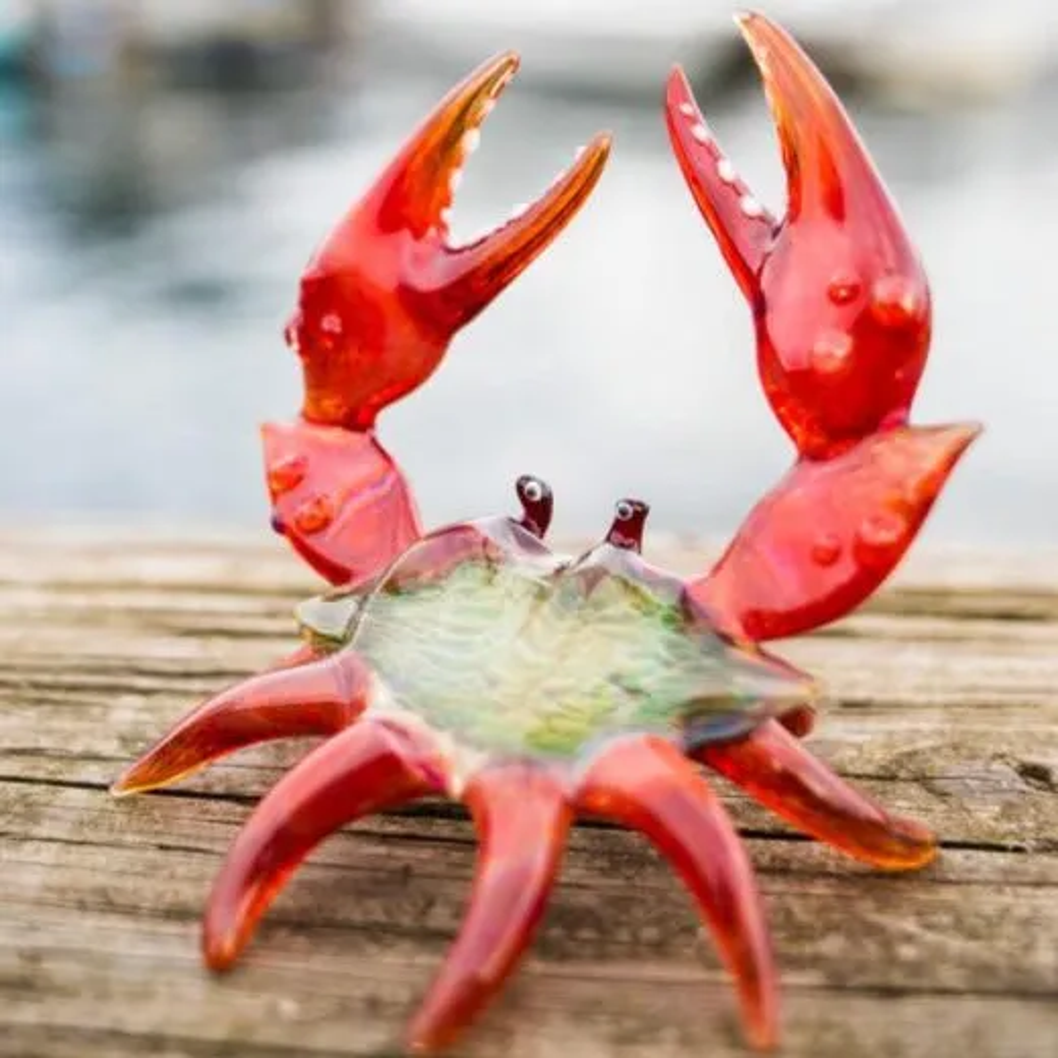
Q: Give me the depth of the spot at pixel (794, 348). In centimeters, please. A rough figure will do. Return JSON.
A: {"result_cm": 29}
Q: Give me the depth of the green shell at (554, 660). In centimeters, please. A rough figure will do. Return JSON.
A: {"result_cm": 29}
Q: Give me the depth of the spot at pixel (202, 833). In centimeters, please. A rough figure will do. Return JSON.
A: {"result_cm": 31}
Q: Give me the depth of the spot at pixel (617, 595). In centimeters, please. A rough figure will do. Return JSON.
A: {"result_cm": 29}
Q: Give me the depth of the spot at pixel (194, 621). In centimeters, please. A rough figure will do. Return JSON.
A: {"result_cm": 41}
